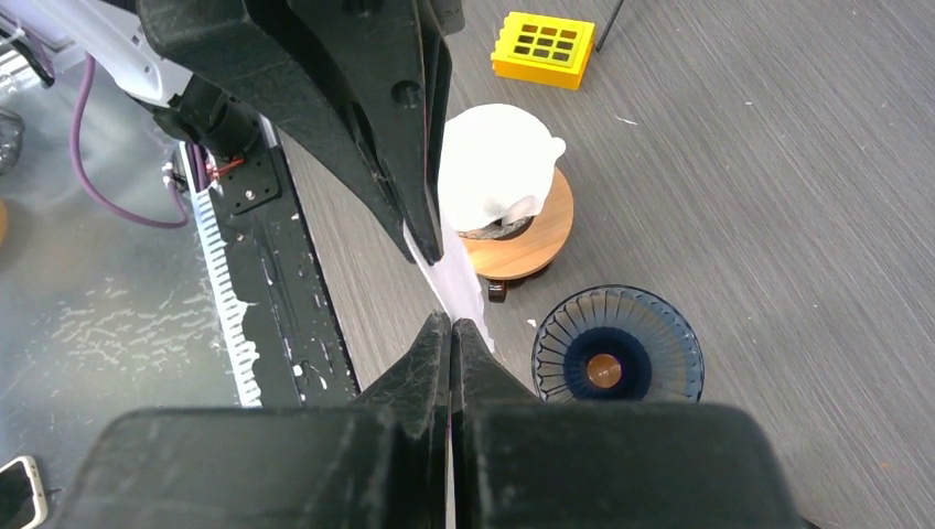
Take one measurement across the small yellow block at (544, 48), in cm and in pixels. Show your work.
Real span ~ 10.3 cm
Edges: (497, 40), (588, 57)
Apparent span = sqrt((588 - 497)**2 + (57 - 40)**2) = 93 px
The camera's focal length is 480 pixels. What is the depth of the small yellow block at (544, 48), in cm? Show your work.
Depth = focal length * real span / apparent span = 480 * 10.3 / 93 = 53.2 cm
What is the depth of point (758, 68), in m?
0.499
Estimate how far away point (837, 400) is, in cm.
41.4
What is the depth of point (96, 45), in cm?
38.3
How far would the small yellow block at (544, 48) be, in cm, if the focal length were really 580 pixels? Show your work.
Depth = focal length * real span / apparent span = 580 * 10.3 / 93 = 64.2 cm
